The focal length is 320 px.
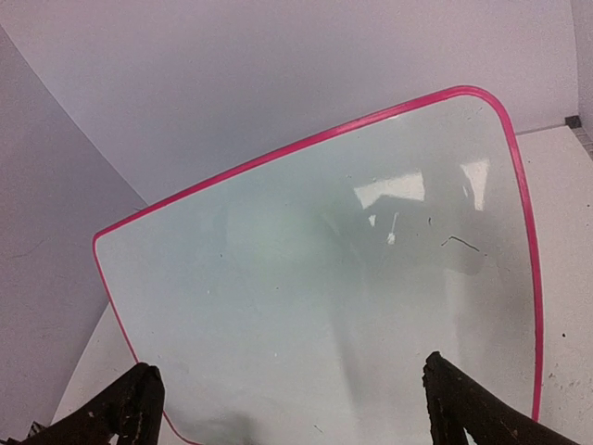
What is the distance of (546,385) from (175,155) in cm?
85.7

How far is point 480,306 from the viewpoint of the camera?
174mm

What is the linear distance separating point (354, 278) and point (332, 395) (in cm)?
10.5

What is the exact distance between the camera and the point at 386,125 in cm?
17.9

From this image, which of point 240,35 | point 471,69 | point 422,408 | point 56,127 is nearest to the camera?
point 422,408

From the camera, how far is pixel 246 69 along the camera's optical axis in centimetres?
55.5

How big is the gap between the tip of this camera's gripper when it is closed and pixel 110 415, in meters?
0.06

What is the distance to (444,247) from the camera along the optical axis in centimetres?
17.9

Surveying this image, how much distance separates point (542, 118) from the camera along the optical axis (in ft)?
1.43

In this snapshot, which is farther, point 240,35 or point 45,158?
point 45,158

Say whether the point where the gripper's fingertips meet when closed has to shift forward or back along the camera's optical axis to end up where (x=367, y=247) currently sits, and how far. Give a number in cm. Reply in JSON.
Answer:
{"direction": "forward", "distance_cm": 10.6}

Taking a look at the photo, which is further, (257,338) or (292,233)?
(257,338)

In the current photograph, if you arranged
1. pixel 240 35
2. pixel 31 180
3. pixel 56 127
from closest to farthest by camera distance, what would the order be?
pixel 240 35, pixel 31 180, pixel 56 127

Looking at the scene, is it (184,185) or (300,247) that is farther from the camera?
(184,185)

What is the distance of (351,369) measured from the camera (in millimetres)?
220

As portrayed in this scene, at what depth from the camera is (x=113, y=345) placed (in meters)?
0.64

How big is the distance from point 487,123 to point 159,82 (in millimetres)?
666

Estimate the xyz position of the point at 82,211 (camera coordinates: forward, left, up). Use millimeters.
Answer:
(790, 597, 34)

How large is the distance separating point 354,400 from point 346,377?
2.3 cm

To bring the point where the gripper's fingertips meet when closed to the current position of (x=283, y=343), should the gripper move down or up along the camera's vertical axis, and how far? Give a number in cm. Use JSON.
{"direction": "down", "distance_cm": 4.4}

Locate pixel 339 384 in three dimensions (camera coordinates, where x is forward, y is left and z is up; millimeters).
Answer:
(227, -39, -126)

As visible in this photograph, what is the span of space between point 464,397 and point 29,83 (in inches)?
42.70

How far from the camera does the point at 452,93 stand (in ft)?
0.52

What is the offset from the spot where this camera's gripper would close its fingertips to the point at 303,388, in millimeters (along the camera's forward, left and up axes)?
(147, -10, -86)

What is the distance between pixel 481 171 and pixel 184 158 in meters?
0.74

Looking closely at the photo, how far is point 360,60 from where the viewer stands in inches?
19.14

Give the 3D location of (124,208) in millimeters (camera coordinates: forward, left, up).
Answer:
(922, 521, 49)
